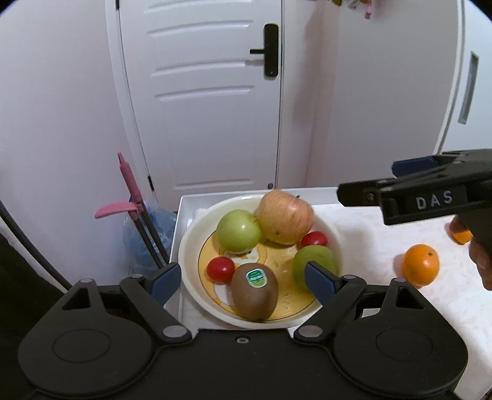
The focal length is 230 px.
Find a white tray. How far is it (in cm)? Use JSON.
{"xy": [184, 209], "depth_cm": 32.6}
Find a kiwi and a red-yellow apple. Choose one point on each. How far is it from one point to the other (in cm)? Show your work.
Kiwi: pixel (254, 294), depth ≈ 21.4 cm
Red-yellow apple: pixel (284, 217), depth ≈ 26.2 cm
Gap in the image plane ≈ 8.3 cm
Depth gap = 26.2 - 21.4 = 4.8 cm
Total distance = sqrt(gap in the image plane^2 + depth gap^2) = sqrt(8.3^2 + 4.8^2) = 9.6 cm
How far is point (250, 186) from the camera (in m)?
1.414
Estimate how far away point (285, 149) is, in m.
1.251
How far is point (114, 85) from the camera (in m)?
0.871
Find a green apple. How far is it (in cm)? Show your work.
Pixel: (238, 231)
Opposite edges: (229, 211), (246, 253)
Span in pixels = sqrt((246 - 229)^2 + (253 - 211)^2) = 45 px
Actual span ≈ 5.5 cm
Depth = focal length * actual span / span in pixels = 230 * 5.5 / 45 = 28.1 cm
